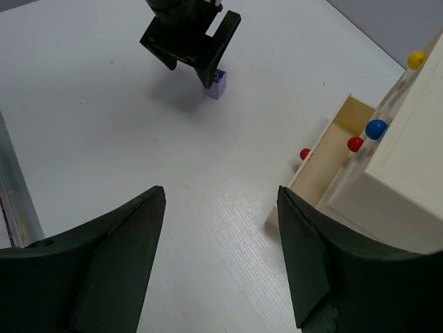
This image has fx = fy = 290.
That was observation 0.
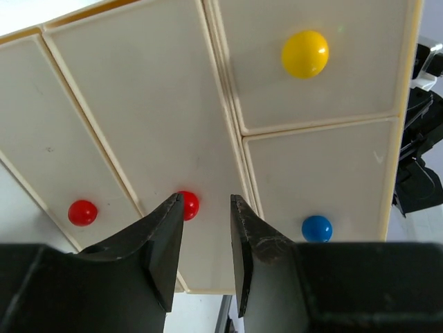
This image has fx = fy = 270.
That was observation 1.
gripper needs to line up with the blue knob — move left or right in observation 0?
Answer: right
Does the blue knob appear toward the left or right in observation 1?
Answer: right
